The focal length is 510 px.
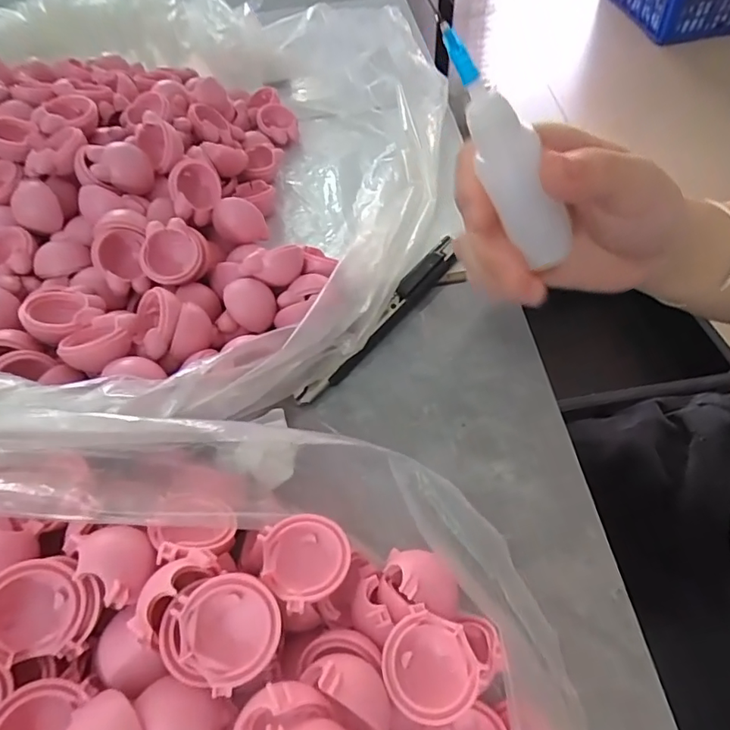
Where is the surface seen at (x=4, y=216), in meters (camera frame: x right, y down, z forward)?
(-0.199, -0.082, 0.283)

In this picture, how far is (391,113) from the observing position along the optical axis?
0.390 metres

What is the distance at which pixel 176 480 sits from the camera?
0.196 meters

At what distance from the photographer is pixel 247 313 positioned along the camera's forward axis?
258 millimetres

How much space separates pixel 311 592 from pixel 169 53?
463 mm

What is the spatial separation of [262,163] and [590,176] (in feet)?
0.759

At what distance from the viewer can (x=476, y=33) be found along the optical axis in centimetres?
157.6

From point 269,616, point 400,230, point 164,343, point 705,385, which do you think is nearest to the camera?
point 269,616

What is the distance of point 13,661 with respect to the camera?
155 millimetres

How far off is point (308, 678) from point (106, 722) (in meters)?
0.058

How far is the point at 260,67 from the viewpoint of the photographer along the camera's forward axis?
15.87 inches

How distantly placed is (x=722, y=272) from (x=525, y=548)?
0.625 ft

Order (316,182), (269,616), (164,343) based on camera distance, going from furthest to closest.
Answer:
1. (316,182)
2. (164,343)
3. (269,616)

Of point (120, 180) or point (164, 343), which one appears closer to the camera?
point (164, 343)

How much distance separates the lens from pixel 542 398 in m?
0.245

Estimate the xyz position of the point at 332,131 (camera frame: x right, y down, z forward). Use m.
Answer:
(-0.024, -0.176, 0.388)

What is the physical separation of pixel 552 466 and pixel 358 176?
0.234 m

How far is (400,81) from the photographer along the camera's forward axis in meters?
0.389

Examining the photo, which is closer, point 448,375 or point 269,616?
point 269,616

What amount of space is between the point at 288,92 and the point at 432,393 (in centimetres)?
31.7

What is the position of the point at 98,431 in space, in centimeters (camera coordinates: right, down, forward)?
(-9.9, 2.5, 19.0)

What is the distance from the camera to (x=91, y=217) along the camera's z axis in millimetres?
273

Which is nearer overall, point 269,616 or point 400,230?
point 269,616
